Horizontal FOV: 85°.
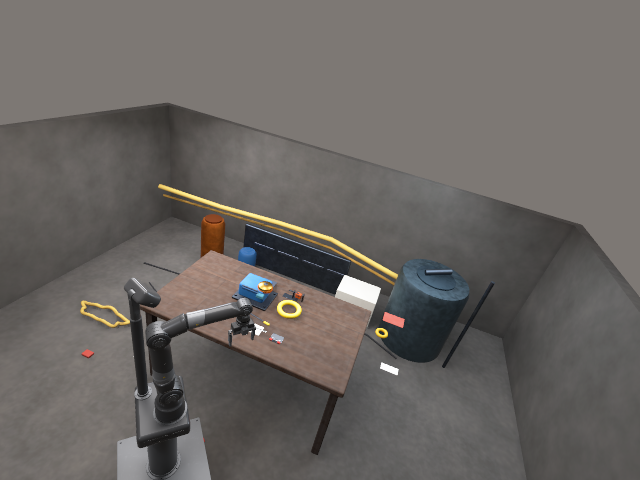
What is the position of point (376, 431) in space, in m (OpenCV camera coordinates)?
(0.474, 1.607, 2.925)

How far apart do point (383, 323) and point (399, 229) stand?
110.2 cm

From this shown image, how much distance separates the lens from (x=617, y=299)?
250.2 cm

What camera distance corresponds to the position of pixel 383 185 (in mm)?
3935

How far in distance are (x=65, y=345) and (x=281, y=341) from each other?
6.657 ft

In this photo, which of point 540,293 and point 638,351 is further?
point 540,293

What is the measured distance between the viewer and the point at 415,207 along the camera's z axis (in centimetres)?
392.4

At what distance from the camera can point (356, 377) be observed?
335.6 centimetres

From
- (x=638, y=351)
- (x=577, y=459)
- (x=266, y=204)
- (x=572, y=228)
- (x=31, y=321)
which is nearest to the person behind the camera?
(x=638, y=351)

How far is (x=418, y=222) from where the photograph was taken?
398.8cm

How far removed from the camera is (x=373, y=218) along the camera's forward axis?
4148mm

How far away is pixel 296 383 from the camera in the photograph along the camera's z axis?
317.0 cm

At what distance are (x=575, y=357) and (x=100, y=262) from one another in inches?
188.38

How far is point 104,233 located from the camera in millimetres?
4102

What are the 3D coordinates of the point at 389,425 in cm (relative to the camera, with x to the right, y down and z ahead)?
(59.7, 159.4, 299.4)

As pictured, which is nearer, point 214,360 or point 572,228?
point 214,360

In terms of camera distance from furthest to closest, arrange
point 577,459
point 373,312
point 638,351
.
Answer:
point 373,312, point 577,459, point 638,351

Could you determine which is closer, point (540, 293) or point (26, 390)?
point (26, 390)

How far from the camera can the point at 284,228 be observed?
4627mm

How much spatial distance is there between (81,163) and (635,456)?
487.3 cm

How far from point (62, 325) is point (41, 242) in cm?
85.8

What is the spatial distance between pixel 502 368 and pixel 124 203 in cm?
478.4

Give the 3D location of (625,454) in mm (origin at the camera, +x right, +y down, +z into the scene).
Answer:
(1751, 1229, 1997)
